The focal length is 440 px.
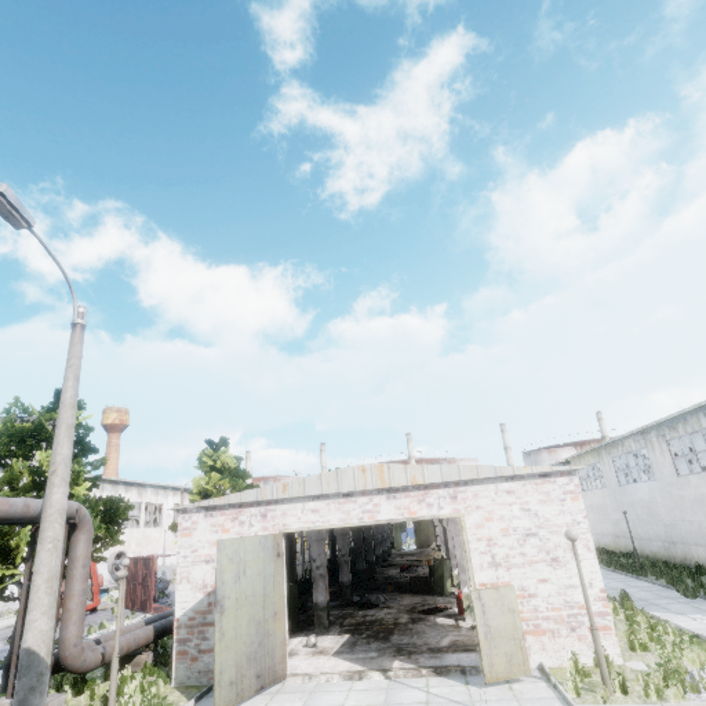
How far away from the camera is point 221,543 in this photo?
37.5 ft

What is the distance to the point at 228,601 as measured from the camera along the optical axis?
11139 mm

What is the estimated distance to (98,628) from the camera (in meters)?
21.8

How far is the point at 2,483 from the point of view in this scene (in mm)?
13044

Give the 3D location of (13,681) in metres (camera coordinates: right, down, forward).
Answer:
(-8.76, 8.52, 11.04)

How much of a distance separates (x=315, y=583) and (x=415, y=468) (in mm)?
8304

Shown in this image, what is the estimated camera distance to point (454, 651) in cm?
1322

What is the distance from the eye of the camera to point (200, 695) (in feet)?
37.5

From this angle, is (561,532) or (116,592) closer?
(561,532)

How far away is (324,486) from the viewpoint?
13.8 metres

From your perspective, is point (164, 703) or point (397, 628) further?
point (397, 628)

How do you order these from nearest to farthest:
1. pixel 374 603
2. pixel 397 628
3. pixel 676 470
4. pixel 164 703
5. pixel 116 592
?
1. pixel 164 703
2. pixel 397 628
3. pixel 374 603
4. pixel 676 470
5. pixel 116 592

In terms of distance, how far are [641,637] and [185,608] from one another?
1328 cm

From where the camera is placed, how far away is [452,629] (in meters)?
15.8

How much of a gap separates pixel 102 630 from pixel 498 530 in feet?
68.0

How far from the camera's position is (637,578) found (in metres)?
22.7

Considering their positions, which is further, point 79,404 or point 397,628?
point 397,628

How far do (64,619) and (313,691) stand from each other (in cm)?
708

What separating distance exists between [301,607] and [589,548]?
47.6ft

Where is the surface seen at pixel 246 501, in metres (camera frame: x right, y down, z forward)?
(-3.43, 4.82, 13.98)

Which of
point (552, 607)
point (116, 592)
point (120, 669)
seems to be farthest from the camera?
point (116, 592)

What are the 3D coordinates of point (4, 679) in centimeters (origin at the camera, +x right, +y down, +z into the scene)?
(-991, 933, 1220)

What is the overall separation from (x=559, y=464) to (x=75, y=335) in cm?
4657
